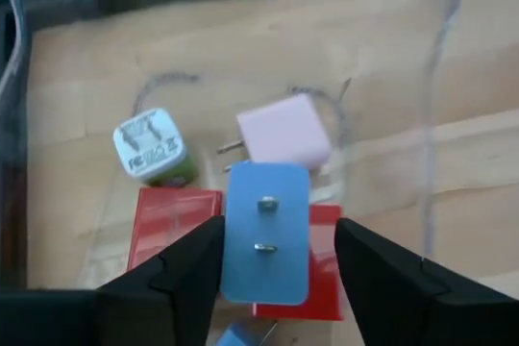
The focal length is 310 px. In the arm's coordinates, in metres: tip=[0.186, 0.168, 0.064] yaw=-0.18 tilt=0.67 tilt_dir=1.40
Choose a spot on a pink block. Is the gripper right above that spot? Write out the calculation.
Pink block: pixel (284, 130)
Spot straight below the gripper: (278, 230)
Gap right in the picture ≈ 0.009 m
Gap up in the picture ≈ 0.062 m
Picture right, in the arm's axes = (cos(yaw), sin(yaw)) = (cos(-0.18), sin(-0.18)) = (0.984, -0.179)
Picture up, in the arm's axes = (-sin(yaw), cos(yaw)) = (0.179, 0.984)
Move = gap right · picture right + gap up · picture up = 0.009 · (0.984, -0.179) + 0.062 · (0.179, 0.984) = (0.020, 0.059) m
New position = tip + move = (0.186, 0.168) + (0.020, 0.059) = (0.206, 0.227) m
Length of the move = √(0.020² + 0.059²) = 0.062 m
Lined up (within 0.02 m)? 0.062 ≥ 0.02, so no
